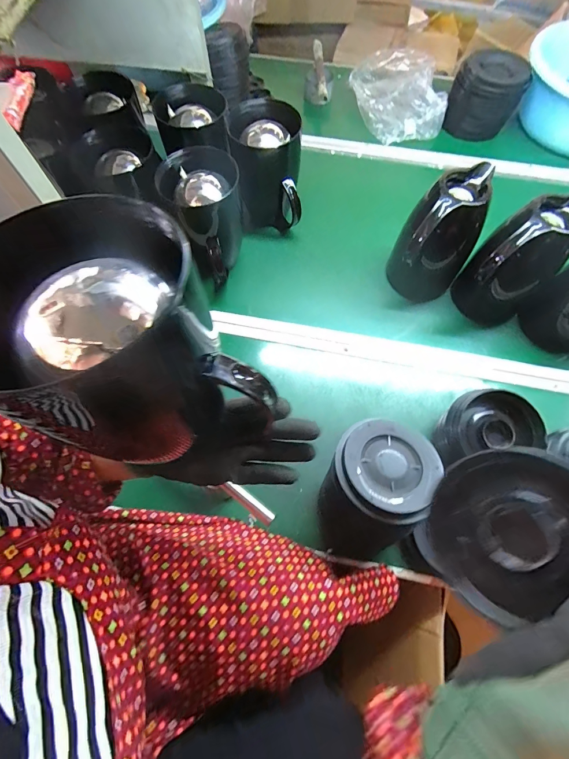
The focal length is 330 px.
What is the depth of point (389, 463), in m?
0.37
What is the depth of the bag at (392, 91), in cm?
84.0
